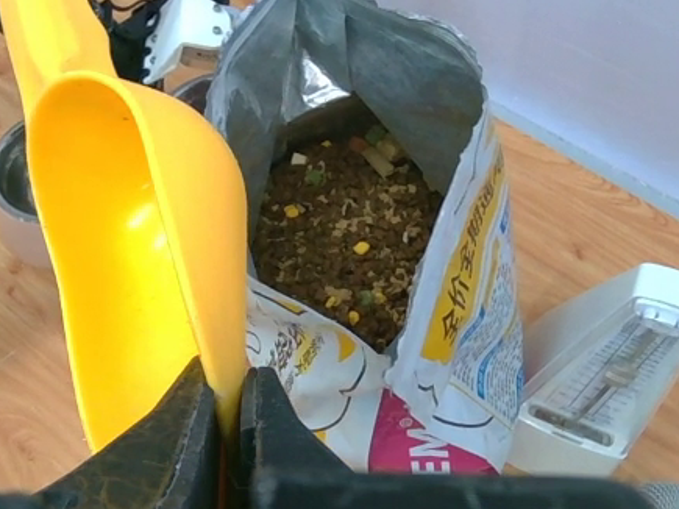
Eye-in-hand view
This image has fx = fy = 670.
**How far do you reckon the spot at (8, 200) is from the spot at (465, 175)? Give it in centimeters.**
44.5cm

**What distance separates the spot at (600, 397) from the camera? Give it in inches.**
17.3in

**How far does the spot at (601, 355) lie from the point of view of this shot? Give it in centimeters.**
40.9cm

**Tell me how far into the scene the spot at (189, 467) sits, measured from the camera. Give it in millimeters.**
85mm

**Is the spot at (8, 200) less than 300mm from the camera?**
no

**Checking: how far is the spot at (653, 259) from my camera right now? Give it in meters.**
0.626m

